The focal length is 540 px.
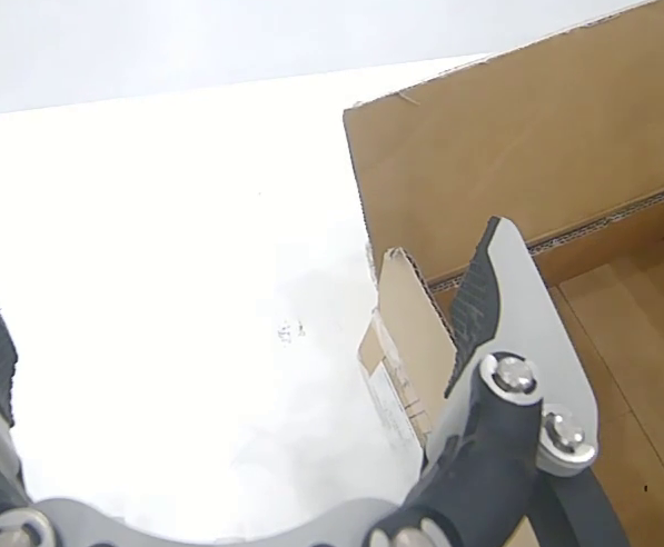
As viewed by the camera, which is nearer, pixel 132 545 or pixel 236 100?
pixel 132 545

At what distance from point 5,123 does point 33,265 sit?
0.18m

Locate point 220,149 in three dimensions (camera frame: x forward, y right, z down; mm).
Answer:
(533, -113, -127)

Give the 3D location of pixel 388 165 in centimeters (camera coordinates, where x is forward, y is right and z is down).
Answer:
(29.0, 3.0, -5.8)

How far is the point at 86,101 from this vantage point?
4.052ft

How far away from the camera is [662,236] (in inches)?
20.32

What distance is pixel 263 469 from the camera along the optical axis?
44.5cm

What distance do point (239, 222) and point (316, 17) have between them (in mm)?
1081

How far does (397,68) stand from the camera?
0.59m

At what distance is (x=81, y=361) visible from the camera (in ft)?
1.49

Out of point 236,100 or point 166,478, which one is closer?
point 166,478

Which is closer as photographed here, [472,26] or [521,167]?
[521,167]

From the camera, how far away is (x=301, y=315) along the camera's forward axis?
19.16 inches

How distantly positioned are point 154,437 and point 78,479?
0.07 m

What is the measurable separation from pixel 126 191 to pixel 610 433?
0.47 metres

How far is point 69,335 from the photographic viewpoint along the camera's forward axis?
18.16 inches

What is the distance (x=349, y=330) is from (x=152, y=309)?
0.582ft

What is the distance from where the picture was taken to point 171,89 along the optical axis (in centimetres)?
126.6

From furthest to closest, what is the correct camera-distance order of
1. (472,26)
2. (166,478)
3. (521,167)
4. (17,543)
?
(472,26)
(166,478)
(521,167)
(17,543)

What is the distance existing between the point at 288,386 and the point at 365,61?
108.4 cm

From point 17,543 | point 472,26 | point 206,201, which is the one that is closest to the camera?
point 17,543

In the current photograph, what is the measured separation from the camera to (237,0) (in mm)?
1378

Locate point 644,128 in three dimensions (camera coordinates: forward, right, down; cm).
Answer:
(34.8, 18.7, -8.8)
